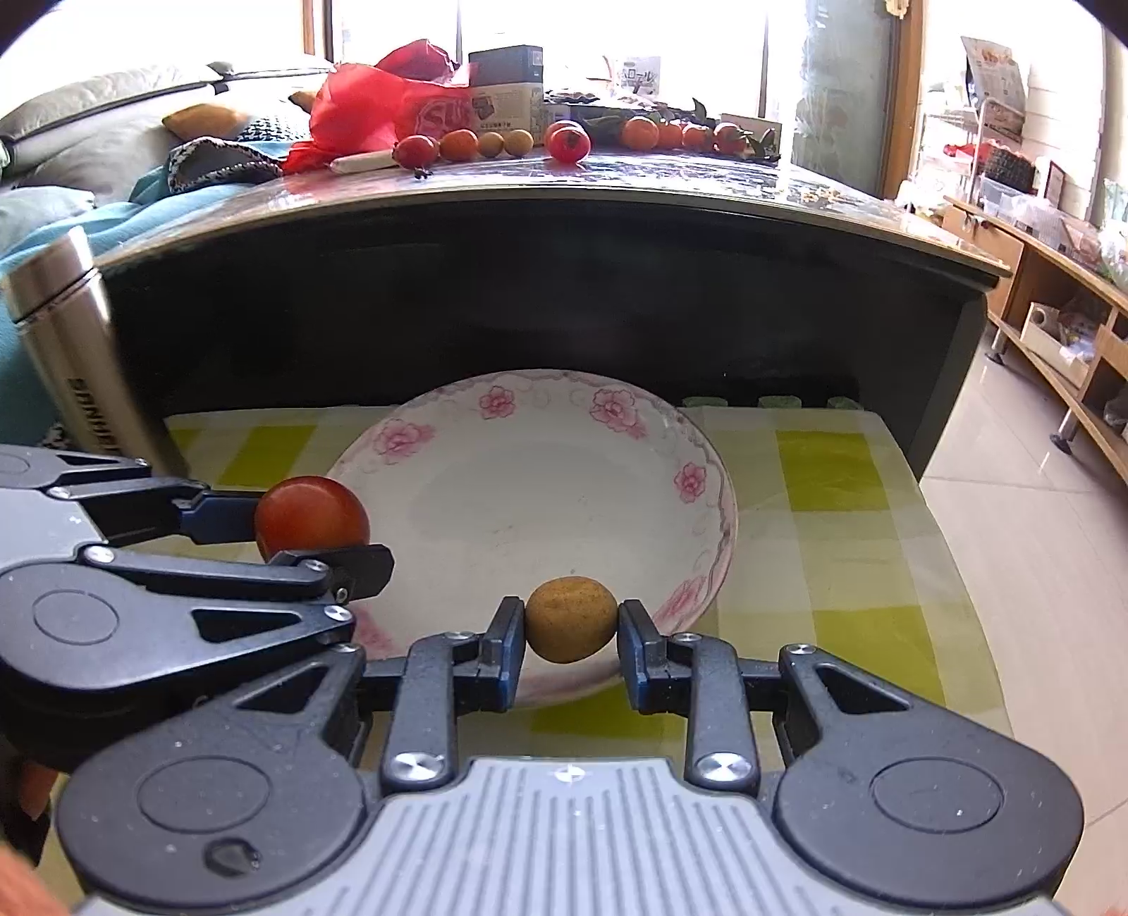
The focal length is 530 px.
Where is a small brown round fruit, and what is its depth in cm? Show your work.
Pixel: (569, 619)
Edge pixels: (571, 576), (571, 663)
Size in pixels = 663 - 576 = 87 px
Physical size ≈ 2.3 cm
Depth = focal length × physical size / size in pixels = 530 × 2.3 / 87 = 14.0 cm
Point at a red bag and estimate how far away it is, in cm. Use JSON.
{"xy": [367, 106], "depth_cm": 40.9}
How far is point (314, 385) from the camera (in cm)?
31.0
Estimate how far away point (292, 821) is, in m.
0.042
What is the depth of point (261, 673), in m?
0.081
